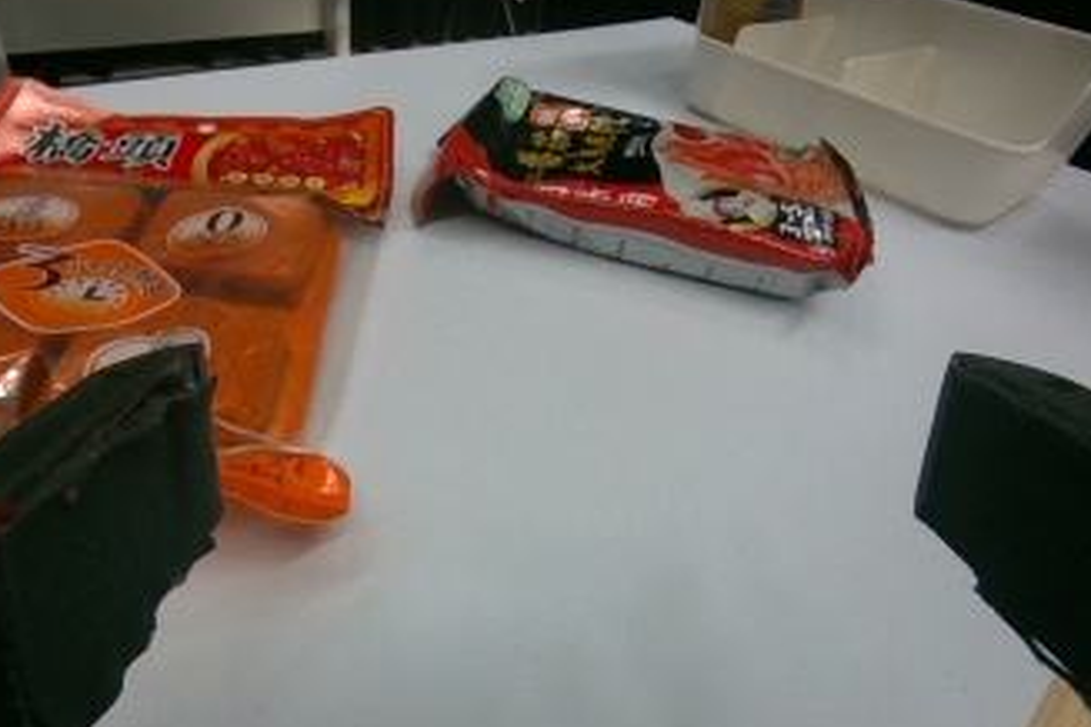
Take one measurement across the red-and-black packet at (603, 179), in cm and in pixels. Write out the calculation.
Real size ~ 19.4 cm
Endpoints: (438, 145), (873, 235)
Apparent size = sqrt((873 - 438)**2 + (235 - 145)**2) = 444 px
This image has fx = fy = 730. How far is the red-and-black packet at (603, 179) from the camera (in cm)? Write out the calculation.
Depth = focal length * real size / apparent size = 730 * 19.4 / 444 = 31.9 cm
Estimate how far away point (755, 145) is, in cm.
37.7
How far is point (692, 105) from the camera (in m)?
0.51
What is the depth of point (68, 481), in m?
0.06
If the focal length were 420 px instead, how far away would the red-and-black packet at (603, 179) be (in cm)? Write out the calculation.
Depth = focal length * real size / apparent size = 420 * 19.4 / 444 = 18.4 cm
